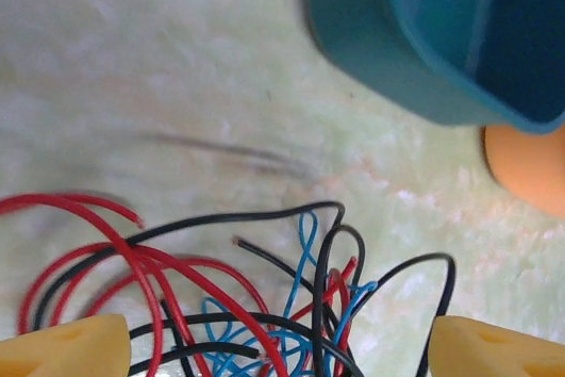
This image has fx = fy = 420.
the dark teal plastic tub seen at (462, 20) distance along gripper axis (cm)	22
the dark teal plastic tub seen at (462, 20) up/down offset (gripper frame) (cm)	3 up
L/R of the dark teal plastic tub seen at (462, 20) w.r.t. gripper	right
